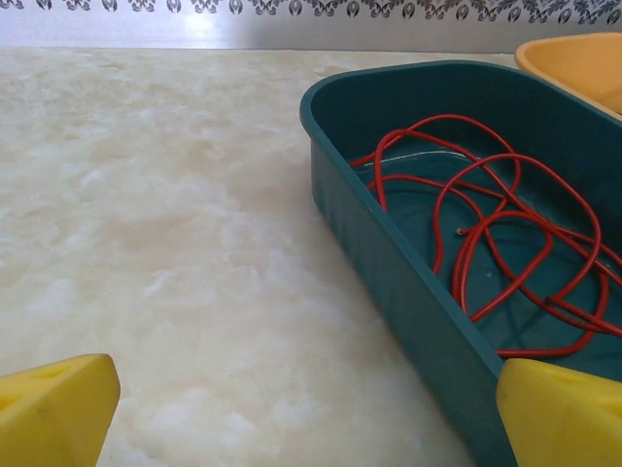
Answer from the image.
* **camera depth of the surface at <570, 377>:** 0.081 m
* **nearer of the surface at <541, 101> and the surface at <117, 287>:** the surface at <117, 287>
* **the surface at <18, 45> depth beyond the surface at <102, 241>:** 0.168 m
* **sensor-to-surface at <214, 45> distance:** 0.401 m
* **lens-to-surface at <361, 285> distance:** 0.202 m
